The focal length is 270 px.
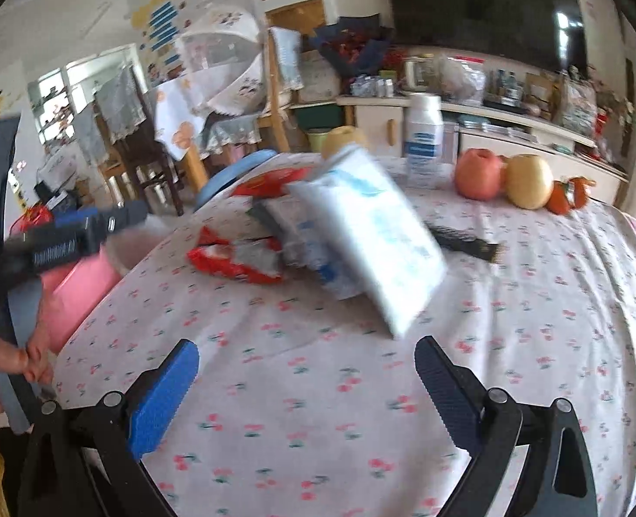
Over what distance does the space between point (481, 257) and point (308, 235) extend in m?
0.172

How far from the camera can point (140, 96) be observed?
0.893 meters

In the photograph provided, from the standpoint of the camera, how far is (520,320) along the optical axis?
0.176 m

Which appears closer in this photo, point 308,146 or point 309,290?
point 309,290

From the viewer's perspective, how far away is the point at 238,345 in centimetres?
20.0

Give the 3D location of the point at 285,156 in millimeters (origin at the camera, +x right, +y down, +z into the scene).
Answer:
(-67, -216, 539)

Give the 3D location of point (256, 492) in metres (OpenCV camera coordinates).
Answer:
(-0.035, 0.140, 0.111)

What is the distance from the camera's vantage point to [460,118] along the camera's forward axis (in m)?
1.093

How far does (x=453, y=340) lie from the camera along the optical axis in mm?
177

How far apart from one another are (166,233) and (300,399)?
13.36 inches

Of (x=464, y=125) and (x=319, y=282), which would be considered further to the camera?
(x=464, y=125)

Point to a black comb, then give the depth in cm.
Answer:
[464,241], 24.1 cm

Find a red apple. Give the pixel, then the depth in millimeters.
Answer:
(479,173), 292 millimeters

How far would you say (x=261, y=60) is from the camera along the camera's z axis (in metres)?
1.055

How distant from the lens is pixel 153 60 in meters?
1.652

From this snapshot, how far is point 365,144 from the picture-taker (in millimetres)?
391

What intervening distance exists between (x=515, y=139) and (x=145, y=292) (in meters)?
1.523

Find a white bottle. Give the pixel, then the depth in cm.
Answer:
(424, 138), 31.3 cm

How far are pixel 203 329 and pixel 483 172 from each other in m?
0.369

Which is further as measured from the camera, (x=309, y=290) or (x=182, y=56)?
(x=182, y=56)
